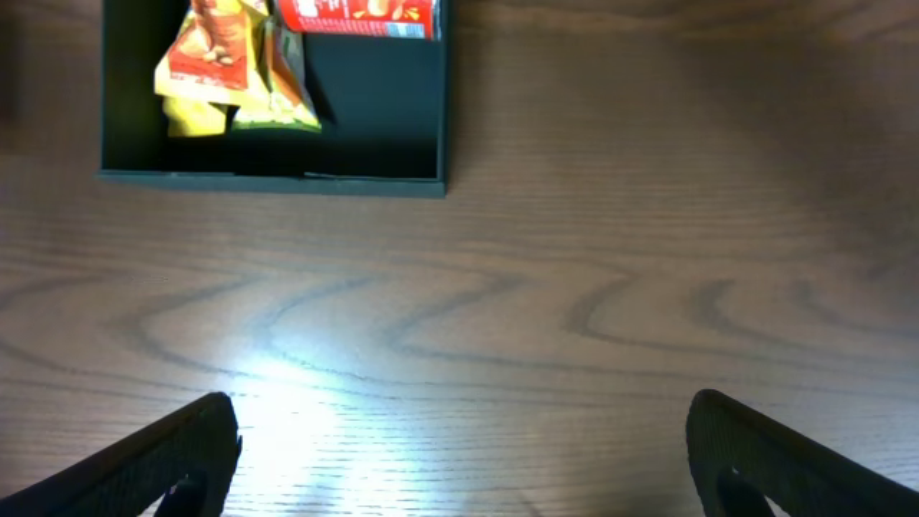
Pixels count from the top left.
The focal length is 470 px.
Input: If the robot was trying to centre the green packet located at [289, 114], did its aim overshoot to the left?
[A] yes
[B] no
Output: B
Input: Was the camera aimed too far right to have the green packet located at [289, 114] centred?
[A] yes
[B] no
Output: A
